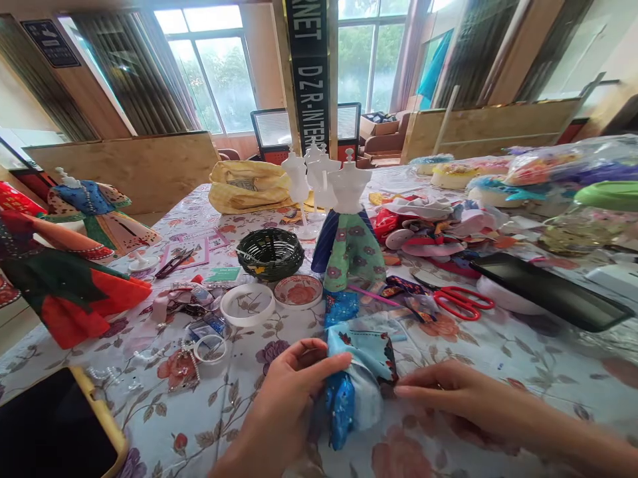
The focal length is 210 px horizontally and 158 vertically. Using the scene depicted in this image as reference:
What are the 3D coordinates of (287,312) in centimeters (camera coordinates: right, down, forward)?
(-5.0, 15.3, 32.5)

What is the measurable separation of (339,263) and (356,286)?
83 millimetres

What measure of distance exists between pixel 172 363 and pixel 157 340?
0.056 metres

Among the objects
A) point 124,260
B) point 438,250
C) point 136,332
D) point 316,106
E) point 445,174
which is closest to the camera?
point 136,332

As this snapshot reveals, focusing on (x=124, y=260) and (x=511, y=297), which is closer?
(x=511, y=297)

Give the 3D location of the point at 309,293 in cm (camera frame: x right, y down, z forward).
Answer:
(-1.8, 12.5, 36.1)

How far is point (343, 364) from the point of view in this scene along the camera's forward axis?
0.196 m

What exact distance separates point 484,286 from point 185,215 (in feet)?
2.740

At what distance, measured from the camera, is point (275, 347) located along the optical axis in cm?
27.4

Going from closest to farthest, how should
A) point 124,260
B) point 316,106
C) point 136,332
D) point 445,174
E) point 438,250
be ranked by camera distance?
point 136,332
point 438,250
point 124,260
point 445,174
point 316,106

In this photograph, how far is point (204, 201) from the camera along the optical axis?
32.51 inches

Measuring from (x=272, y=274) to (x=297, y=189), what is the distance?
231 mm

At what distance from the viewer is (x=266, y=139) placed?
267.3cm

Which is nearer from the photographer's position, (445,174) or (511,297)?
(511,297)

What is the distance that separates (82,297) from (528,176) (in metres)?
0.941

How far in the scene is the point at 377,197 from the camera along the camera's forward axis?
2.366 feet

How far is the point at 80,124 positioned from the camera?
186.5 cm

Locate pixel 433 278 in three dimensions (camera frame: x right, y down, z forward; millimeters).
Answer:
(198, 92, 384)

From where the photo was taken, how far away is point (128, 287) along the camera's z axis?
1.064ft

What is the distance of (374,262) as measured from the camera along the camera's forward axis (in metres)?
0.348

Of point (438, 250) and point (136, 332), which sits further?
point (438, 250)

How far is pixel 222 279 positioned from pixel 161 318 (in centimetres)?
11.9

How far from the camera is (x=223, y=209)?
0.682m
